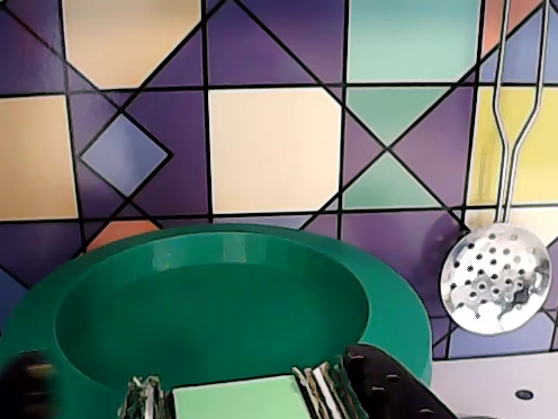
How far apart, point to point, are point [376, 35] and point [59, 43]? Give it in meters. Approx. 0.134 m
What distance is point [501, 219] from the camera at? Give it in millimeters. Approx. 346 mm
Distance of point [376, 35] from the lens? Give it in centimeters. Approx. 31.5 cm
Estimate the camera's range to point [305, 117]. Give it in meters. Approx. 0.325 m
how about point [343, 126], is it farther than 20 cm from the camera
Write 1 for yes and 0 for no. 1
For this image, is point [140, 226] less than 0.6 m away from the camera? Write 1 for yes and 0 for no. 1
